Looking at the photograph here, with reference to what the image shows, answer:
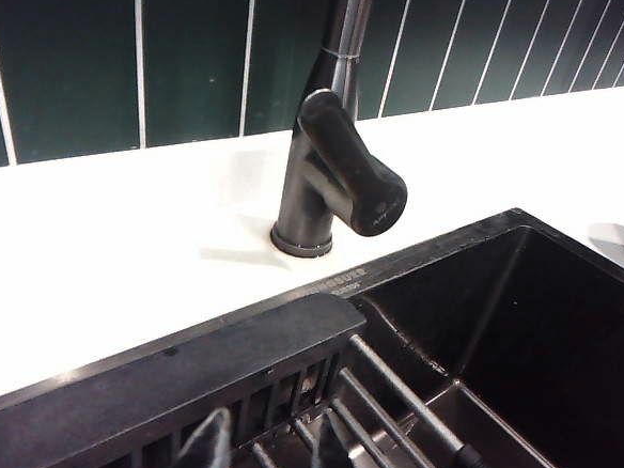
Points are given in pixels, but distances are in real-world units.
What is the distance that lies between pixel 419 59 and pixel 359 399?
0.318m

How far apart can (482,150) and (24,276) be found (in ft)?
1.618

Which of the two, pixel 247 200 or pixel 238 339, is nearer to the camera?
pixel 238 339

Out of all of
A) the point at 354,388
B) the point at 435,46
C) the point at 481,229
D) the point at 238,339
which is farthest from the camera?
the point at 435,46

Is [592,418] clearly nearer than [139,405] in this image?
No

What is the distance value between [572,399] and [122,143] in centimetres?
44.4

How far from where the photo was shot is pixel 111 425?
22.0 cm

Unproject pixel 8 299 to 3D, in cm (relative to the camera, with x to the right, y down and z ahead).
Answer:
(-17.3, 3.7, 28.0)

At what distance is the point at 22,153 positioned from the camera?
0.289m

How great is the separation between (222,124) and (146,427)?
0.716ft

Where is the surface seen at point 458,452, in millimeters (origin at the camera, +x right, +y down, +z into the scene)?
(75, 112, 248)

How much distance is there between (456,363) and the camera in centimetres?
52.7

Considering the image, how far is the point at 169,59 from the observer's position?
31.1cm

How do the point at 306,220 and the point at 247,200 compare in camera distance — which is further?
the point at 247,200

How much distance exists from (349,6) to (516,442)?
0.447 m

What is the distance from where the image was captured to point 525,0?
20.19 inches

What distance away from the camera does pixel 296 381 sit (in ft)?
0.961

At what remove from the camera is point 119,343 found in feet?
0.875

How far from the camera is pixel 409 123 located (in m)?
0.488

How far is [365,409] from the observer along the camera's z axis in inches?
12.50

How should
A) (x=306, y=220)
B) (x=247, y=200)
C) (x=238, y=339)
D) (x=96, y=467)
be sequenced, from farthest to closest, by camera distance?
(x=247, y=200) → (x=306, y=220) → (x=238, y=339) → (x=96, y=467)

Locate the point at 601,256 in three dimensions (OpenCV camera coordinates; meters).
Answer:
(0.255, 0.020, 0.426)

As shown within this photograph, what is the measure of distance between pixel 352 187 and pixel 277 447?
0.171 metres
